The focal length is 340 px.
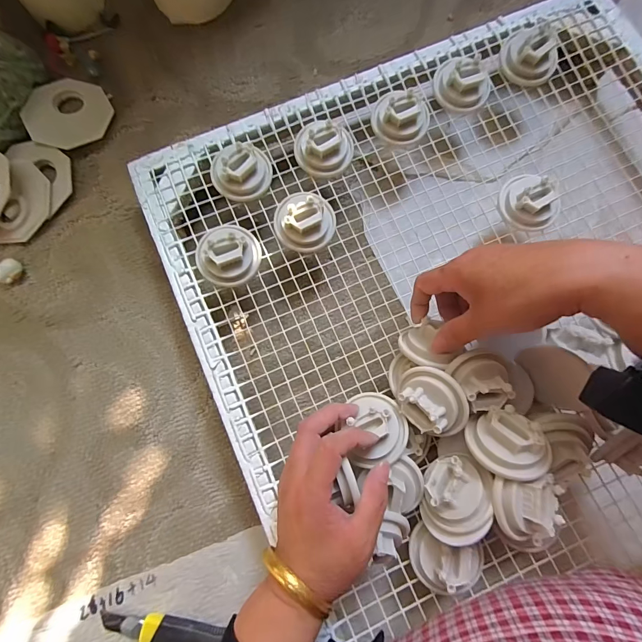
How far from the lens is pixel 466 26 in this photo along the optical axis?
0.48 m

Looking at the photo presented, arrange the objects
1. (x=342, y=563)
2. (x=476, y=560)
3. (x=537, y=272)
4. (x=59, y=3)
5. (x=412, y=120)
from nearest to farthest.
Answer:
(x=537, y=272)
(x=342, y=563)
(x=476, y=560)
(x=412, y=120)
(x=59, y=3)

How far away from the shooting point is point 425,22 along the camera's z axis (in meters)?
0.48

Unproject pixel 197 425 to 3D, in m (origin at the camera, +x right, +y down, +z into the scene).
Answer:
(-0.139, 0.118, 0.386)

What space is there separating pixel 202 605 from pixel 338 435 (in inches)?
10.32

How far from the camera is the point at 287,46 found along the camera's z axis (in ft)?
1.55

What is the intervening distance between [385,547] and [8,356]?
1.469ft

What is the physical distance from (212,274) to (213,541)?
28.1 centimetres

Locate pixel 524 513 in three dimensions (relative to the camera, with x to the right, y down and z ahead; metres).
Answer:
(0.158, 0.149, 0.266)

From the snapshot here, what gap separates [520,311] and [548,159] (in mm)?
268

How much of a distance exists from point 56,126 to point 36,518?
1.508 feet

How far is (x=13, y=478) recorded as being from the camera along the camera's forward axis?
1.228ft

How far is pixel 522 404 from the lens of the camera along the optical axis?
0.32m

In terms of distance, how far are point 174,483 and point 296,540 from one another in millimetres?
188

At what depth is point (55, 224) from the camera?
42.4cm

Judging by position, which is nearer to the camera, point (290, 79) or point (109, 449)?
point (109, 449)

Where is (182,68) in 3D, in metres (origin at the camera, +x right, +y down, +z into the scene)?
(-0.185, -0.338, 0.463)

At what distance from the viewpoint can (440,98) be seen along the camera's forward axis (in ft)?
1.28

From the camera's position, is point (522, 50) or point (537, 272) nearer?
point (537, 272)

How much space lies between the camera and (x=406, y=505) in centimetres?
29.5

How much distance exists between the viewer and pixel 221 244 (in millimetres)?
338

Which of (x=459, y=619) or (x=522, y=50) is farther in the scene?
(x=522, y=50)

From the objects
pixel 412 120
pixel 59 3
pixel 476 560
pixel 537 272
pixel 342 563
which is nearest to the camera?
pixel 537 272
